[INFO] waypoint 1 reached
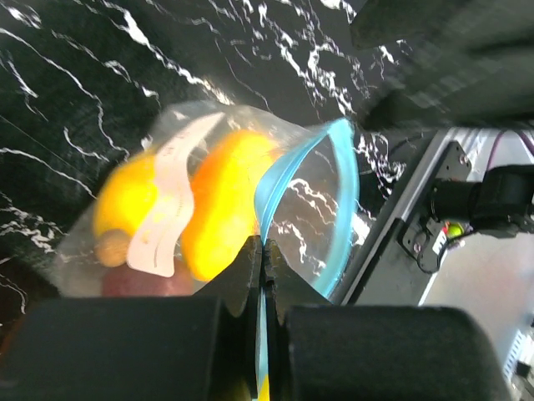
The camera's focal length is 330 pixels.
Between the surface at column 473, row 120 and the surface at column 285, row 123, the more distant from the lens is the surface at column 285, row 123.
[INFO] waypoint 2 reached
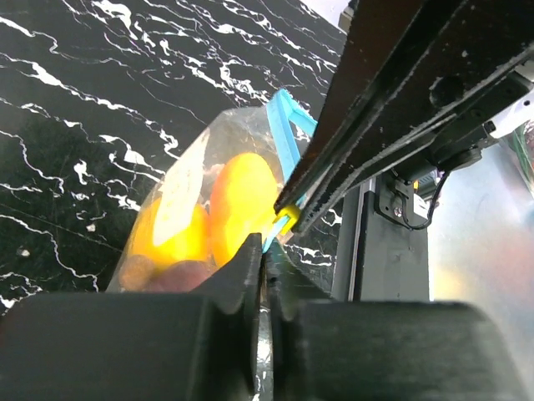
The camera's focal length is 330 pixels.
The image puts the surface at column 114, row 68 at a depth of 34.2cm.
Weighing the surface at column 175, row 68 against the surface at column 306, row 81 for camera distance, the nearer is the surface at column 175, row 68.
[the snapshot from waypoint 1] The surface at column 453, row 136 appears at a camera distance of 52.5cm.
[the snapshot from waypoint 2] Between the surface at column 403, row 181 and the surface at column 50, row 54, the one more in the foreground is the surface at column 50, row 54.
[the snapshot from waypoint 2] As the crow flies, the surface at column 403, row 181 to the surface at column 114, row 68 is 41.1cm.
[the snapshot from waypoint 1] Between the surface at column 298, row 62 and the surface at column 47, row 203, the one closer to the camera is the surface at column 47, row 203.
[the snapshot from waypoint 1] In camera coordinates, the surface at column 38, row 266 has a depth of 26.1cm.
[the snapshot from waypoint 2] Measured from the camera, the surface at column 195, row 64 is 39.7cm away.
